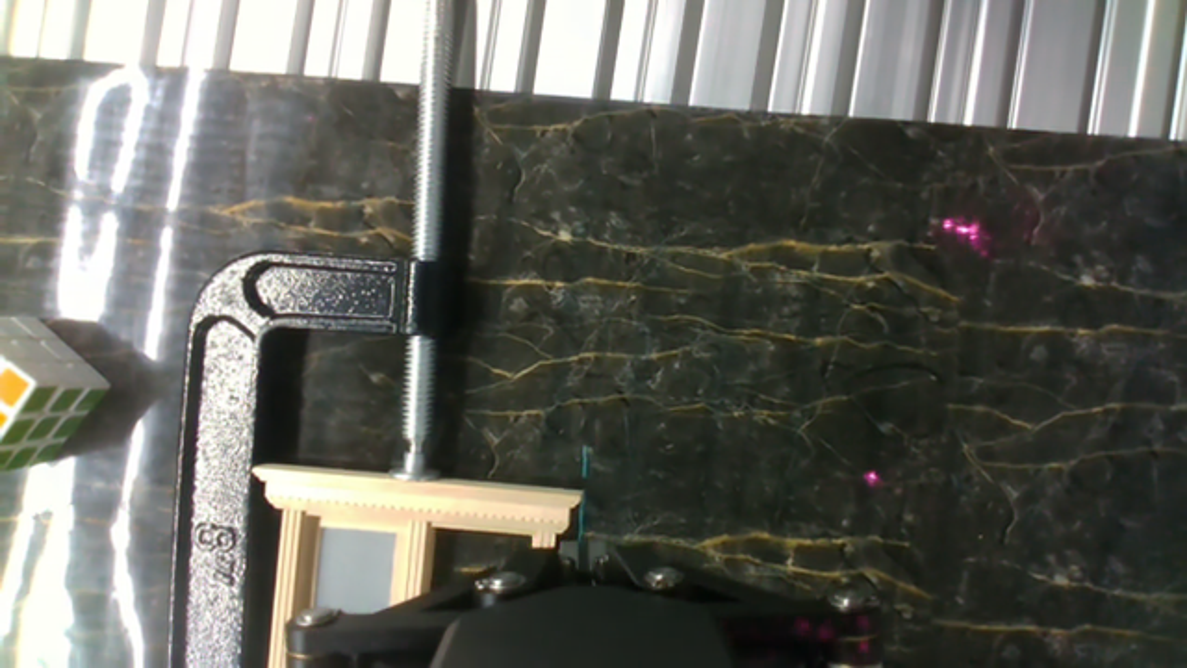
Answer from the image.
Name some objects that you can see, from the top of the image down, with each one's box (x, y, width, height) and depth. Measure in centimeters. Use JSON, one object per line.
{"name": "black metal c-clamp", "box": [171, 254, 276, 414], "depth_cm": 42.0}
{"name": "rubik's cube", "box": [0, 317, 109, 152], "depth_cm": 39.4}
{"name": "wooden miniature window frame", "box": [254, 464, 328, 204], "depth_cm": 41.2}

